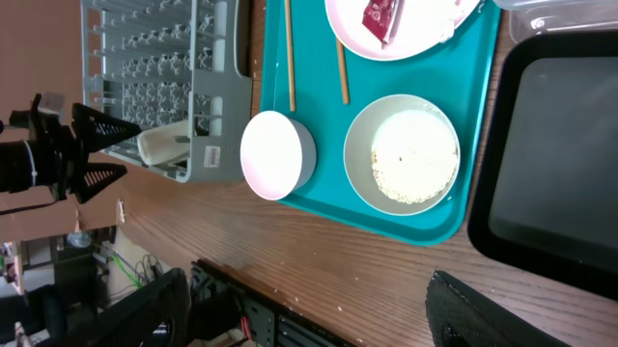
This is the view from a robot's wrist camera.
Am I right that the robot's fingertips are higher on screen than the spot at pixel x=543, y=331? Yes.
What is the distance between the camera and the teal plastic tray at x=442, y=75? 31.9 centimetres.
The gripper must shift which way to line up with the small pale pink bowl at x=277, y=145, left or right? Left.
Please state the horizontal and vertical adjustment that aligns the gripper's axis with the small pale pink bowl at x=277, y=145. Left 4.4 centimetres / down 8.1 centimetres.
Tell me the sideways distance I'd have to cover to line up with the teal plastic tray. Right 13.8 centimetres.
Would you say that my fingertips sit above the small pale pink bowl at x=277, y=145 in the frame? No.
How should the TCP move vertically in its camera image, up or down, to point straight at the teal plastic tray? Up.
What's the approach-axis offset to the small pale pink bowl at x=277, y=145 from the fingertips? 35.6 centimetres.
